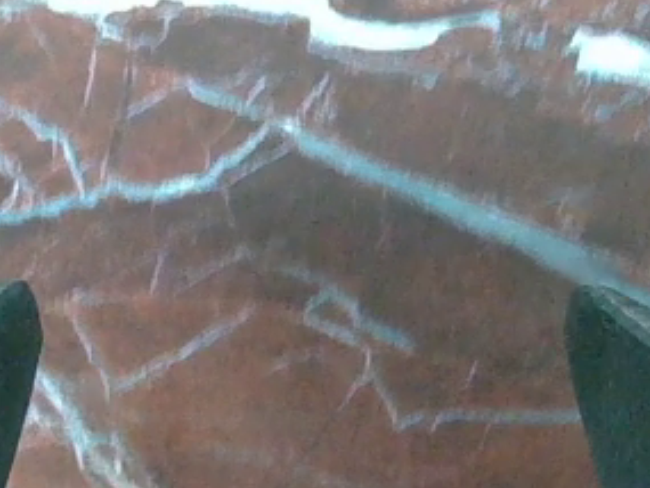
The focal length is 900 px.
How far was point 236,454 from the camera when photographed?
19.3cm

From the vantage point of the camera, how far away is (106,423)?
19.7cm

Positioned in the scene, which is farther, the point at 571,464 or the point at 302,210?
the point at 302,210

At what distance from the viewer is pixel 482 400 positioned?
0.193m

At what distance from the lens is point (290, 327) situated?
0.657ft

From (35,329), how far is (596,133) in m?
0.133

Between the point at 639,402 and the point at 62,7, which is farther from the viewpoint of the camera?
the point at 62,7

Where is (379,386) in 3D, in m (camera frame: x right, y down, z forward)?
(0.012, 0.031, 0.195)

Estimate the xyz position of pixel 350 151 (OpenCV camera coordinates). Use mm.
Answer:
(6, -22, 212)

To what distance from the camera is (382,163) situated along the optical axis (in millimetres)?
210

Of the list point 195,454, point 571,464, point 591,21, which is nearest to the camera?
point 571,464

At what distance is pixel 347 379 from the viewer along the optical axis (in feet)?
0.644

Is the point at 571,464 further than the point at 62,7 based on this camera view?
No

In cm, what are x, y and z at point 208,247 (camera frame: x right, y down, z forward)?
(-2.7, 0.1, 20.7)

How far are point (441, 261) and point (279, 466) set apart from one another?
0.057 meters

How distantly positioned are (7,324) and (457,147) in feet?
0.373

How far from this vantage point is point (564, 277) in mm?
199

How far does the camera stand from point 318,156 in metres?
0.212

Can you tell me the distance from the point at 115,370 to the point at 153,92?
0.226 ft

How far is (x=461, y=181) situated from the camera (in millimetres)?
208

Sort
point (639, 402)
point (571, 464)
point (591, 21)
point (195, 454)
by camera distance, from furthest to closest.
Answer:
point (591, 21) > point (195, 454) > point (571, 464) > point (639, 402)

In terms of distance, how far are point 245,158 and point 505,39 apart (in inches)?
2.75

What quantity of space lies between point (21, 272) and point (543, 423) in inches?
4.81
